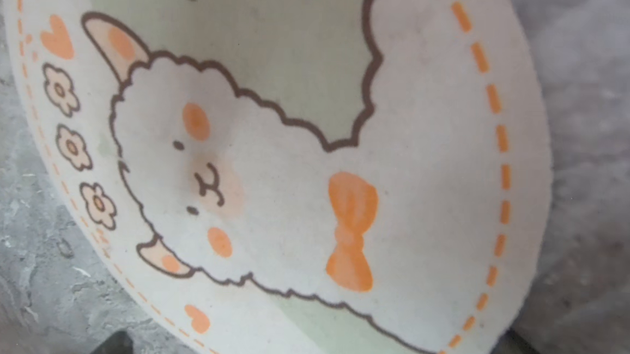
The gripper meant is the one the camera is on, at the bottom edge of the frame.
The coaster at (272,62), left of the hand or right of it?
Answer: left
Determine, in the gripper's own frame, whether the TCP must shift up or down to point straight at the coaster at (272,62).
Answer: up
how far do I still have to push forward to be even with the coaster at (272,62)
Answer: 2.8 centimeters
